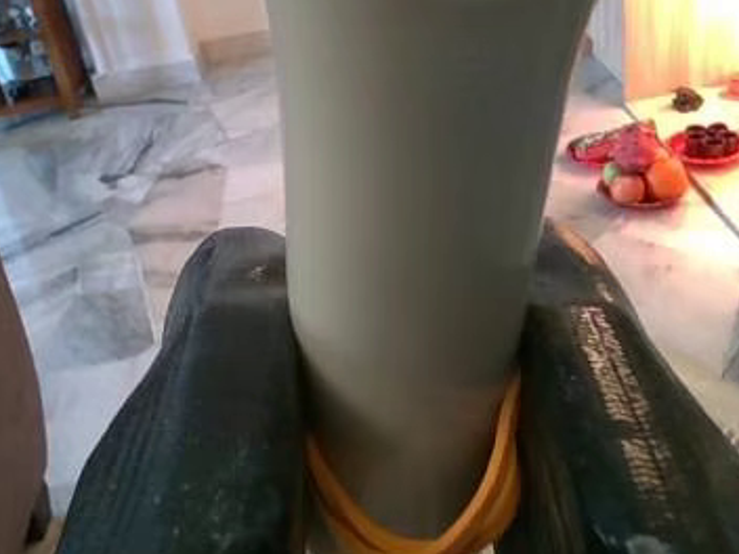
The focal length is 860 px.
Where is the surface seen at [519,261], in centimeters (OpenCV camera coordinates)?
(1.2, -0.1, 6.7)

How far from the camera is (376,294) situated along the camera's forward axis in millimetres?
65

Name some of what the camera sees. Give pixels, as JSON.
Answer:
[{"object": "broom handle", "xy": [412, 257]}]

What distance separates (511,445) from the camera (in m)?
0.072

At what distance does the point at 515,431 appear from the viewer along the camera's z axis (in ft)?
0.238

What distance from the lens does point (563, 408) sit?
6.7 cm

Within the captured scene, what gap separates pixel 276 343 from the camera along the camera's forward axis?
0.229 feet

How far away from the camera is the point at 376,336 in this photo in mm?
67

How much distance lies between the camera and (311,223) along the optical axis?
6.5 cm

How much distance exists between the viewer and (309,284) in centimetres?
6.8

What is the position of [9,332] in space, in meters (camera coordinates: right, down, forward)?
(-0.435, 0.067, 1.019)
